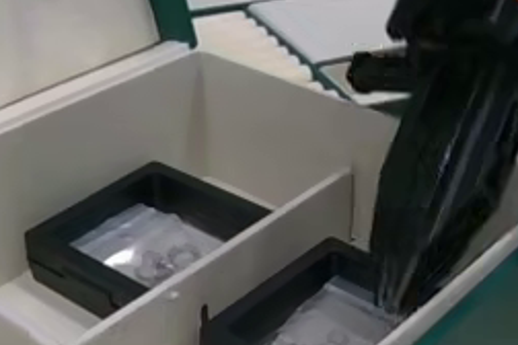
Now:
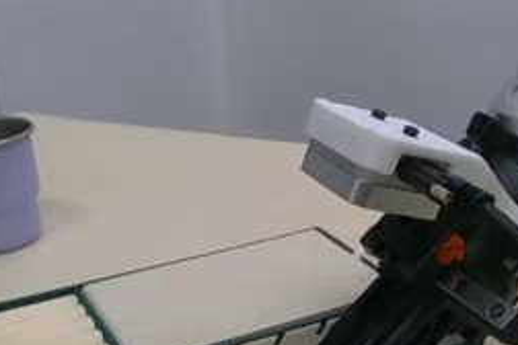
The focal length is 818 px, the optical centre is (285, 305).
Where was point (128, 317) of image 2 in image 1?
[321, 27]
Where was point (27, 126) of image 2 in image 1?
out of view
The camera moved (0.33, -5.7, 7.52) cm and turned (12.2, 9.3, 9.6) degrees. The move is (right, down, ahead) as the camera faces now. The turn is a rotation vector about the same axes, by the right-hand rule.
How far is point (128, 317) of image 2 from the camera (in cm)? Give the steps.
Match in image 1: (321, 27)
Lens distortion: small
With the camera's turn undone = (321, 27) rotated by (-12.2, -9.3, -9.6) degrees = (158, 218)
Disparity in y = 218 − 317 = -99 px
Pixels from centre = 218 − 305 = -87 px
Depth = (focal length × move down − pixels from centre × move ahead) ÷ disparity = (818 × (-5.7) − (-87) × 7.52) ÷ (-99) = (-4662.6 − (-654.24)) ÷ (-99) = -4008.36 ÷ (-99) = 40.5 cm
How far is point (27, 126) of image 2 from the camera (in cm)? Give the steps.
Match in image 1: out of view, so can't triangulate
Depth by eye ≈ 54.0 cm
